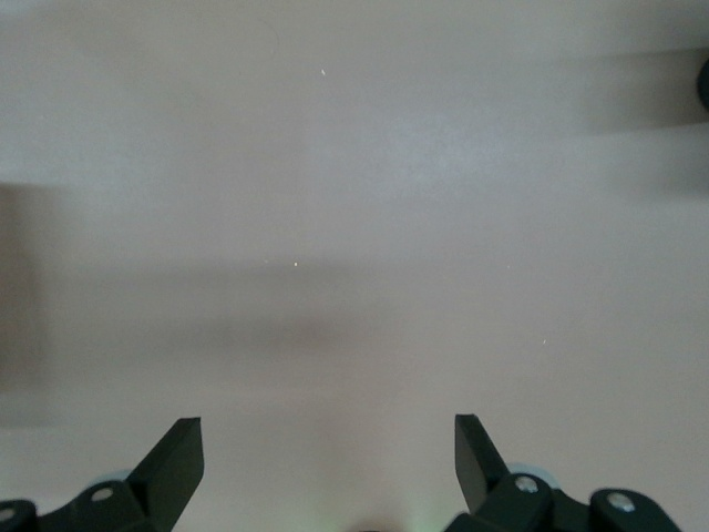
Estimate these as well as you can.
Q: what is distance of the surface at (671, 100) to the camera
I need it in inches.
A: 22.9
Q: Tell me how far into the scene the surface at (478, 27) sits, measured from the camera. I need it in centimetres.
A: 57.9
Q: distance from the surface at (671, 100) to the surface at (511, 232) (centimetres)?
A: 27.6
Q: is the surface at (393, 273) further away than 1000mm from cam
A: no
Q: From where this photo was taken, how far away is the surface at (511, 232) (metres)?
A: 0.620
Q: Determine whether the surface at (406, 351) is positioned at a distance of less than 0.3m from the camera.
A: no
